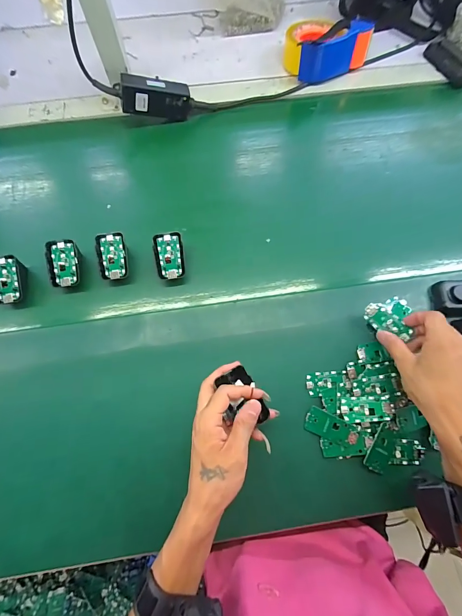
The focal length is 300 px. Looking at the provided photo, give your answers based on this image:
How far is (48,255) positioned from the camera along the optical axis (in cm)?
43.8

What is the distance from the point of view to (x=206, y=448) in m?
0.295

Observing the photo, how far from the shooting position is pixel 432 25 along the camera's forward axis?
0.646 meters

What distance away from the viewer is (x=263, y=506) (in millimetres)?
380

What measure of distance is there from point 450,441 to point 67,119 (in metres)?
0.774

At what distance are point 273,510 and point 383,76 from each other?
32.36 inches

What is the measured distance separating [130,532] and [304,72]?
0.798 m

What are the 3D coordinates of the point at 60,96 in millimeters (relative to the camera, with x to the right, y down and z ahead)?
(-348, -430, 604)

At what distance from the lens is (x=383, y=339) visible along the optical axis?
0.390 metres

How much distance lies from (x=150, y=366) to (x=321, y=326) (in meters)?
0.252

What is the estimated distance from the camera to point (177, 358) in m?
0.423

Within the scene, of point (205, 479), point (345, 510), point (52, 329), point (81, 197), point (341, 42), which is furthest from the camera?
point (81, 197)

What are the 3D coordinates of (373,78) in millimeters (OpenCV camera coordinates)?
(296, -478, 616)

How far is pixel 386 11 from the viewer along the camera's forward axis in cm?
63.5

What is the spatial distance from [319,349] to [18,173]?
1.941ft

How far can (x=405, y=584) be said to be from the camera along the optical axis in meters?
0.381

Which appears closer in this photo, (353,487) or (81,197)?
(353,487)

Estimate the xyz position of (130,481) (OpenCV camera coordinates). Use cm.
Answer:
(-12.7, 21.9, 37.3)

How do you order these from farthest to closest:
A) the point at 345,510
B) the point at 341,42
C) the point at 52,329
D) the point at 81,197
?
the point at 81,197
the point at 341,42
the point at 52,329
the point at 345,510

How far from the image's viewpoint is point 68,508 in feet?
1.206

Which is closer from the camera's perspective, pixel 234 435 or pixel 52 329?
pixel 234 435

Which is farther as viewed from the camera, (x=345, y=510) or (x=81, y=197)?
(x=81, y=197)

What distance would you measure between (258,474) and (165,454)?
0.411ft
